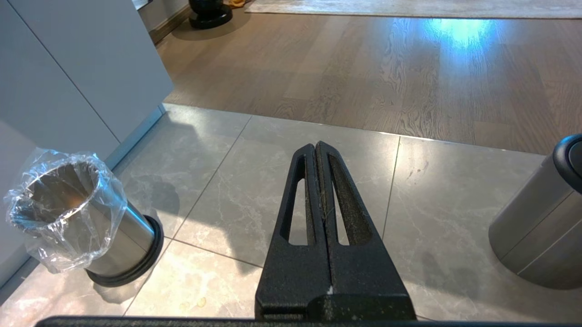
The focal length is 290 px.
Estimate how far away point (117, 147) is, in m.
1.02
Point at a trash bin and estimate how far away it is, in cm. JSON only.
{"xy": [89, 233], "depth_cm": 63.3}
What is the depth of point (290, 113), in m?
1.18
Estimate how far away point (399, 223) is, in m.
0.82
